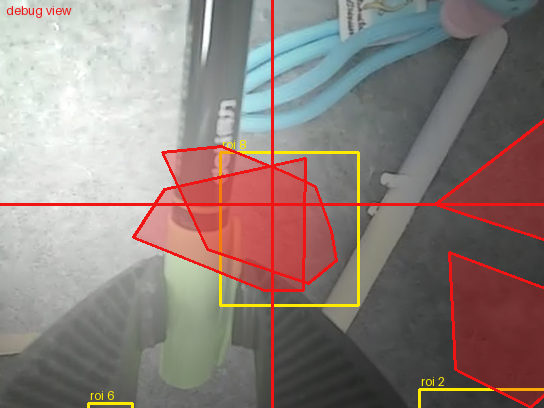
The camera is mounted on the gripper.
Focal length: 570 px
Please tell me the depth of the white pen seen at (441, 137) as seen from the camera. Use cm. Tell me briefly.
Its depth is about 21.6 cm.
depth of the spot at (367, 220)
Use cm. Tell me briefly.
It's 22.4 cm away.
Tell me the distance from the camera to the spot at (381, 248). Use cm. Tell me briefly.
Approximately 21.8 cm.
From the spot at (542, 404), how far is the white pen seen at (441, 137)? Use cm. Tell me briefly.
About 13.4 cm.
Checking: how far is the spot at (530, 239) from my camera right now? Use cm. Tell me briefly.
Roughly 24.1 cm from the viewpoint.
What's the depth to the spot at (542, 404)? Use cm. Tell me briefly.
Around 26.1 cm.
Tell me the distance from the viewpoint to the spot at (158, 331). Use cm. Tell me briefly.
Its depth is about 11.8 cm.
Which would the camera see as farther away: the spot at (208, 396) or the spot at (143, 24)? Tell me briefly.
The spot at (208, 396) is deeper.
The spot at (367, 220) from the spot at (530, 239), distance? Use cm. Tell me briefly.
Looks like 7.0 cm.
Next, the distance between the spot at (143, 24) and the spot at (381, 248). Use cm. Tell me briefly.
~11.9 cm
